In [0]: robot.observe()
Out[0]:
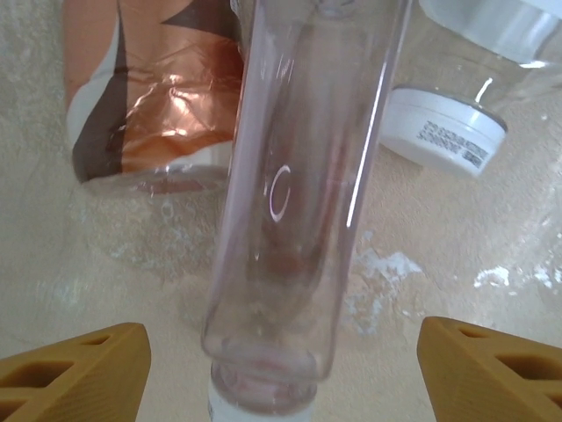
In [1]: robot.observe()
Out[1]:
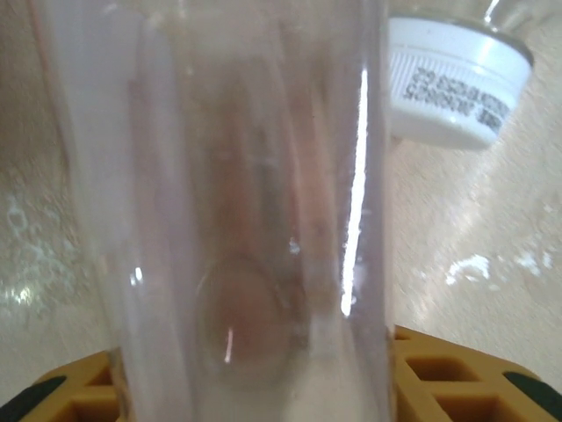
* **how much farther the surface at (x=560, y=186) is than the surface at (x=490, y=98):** 4.4 cm.
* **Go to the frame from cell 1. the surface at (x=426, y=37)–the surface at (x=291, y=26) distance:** 4.8 cm.
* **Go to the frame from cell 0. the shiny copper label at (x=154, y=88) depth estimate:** 9.2 cm.
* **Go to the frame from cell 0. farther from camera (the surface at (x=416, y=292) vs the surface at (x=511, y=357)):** The surface at (x=416, y=292).
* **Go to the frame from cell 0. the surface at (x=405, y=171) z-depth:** 14.7 cm.
